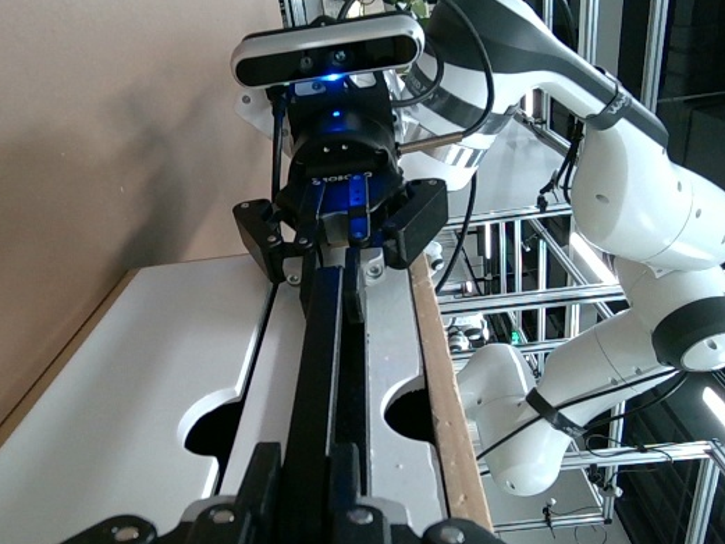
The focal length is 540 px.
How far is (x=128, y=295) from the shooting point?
0.341 metres

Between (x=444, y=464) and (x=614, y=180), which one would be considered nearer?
(x=444, y=464)

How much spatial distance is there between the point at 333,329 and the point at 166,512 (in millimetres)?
87

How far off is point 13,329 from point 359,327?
172 millimetres

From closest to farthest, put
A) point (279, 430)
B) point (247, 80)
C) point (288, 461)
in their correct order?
point (288, 461) → point (279, 430) → point (247, 80)

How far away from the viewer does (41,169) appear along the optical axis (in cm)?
29.3

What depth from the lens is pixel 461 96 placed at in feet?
1.463

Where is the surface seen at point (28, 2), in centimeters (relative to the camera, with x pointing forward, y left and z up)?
(29.9, 19.2, 15.6)

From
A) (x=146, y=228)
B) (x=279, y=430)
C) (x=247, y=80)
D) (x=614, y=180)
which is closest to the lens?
(x=279, y=430)

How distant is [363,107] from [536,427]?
2.062 ft

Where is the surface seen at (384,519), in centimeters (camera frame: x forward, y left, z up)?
(11.8, -0.5, -5.4)

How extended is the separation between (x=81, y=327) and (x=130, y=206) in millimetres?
114

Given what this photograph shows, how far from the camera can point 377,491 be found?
183 millimetres

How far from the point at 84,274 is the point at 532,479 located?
69.5 cm

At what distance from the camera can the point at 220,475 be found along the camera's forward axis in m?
0.203

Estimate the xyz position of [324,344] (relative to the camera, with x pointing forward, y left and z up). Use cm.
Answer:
(19.6, 1.4, -2.6)

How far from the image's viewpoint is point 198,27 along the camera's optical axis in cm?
61.8

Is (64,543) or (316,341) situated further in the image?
(316,341)

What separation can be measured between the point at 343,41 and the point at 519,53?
204 mm

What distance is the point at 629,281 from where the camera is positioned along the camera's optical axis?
665mm

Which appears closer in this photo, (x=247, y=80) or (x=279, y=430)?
(x=279, y=430)

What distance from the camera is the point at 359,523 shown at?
11.4 centimetres

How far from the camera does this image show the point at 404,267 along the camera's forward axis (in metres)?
0.301
